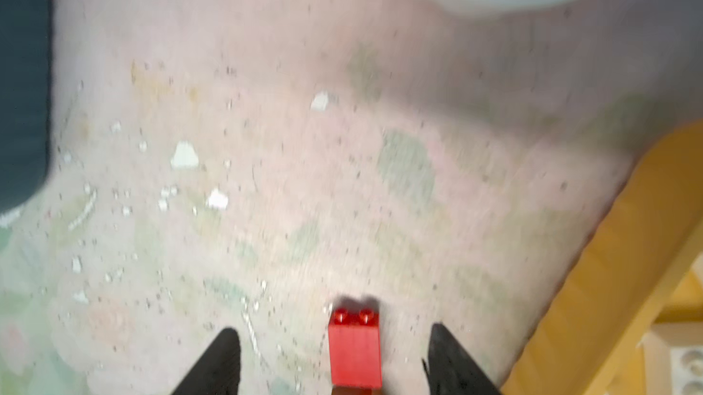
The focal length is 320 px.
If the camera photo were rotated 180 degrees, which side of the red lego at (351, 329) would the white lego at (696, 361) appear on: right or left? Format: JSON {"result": "left"}
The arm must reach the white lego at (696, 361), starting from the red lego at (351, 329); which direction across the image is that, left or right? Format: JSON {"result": "right"}
